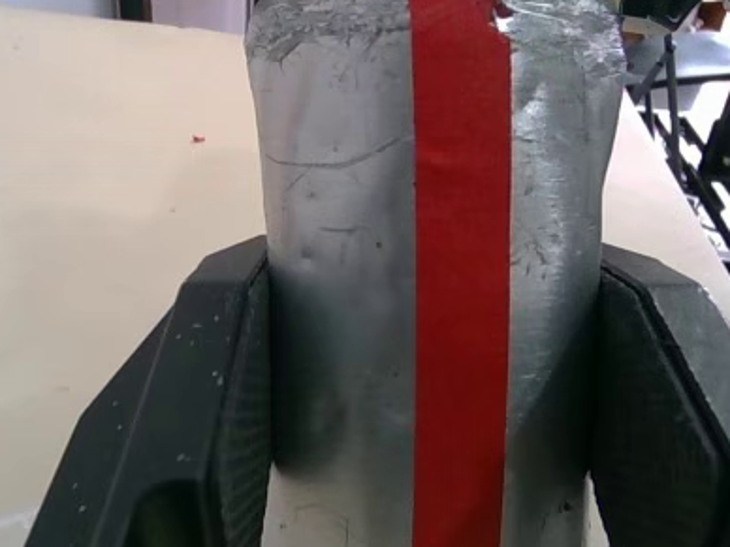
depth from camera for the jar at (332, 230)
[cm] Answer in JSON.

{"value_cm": 8}

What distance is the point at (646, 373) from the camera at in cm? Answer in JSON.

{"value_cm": 7}

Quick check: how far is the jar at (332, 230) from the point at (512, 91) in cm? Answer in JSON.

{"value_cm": 2}

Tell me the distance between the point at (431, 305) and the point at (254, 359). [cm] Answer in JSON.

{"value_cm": 2}

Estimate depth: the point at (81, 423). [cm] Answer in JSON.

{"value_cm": 7}

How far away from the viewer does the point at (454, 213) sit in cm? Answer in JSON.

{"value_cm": 7}

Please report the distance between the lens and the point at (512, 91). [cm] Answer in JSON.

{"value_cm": 7}

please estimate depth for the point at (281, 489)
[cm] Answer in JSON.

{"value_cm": 9}

